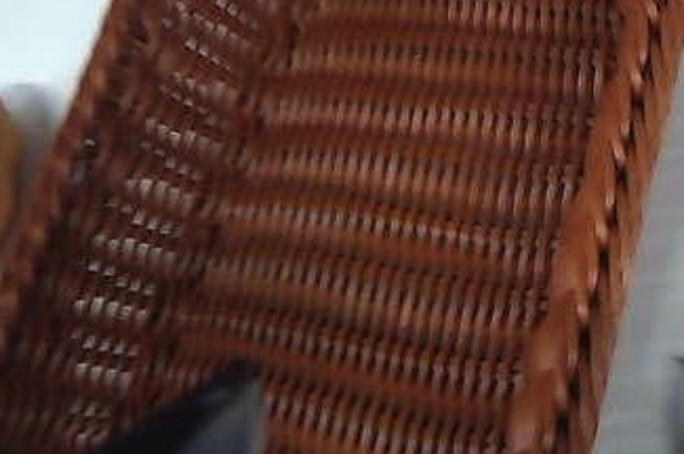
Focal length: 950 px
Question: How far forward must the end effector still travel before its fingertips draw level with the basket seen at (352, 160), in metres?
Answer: ~0.218 m

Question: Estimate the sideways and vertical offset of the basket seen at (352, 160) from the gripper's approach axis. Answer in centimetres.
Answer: left by 4.1 cm, down by 3.7 cm

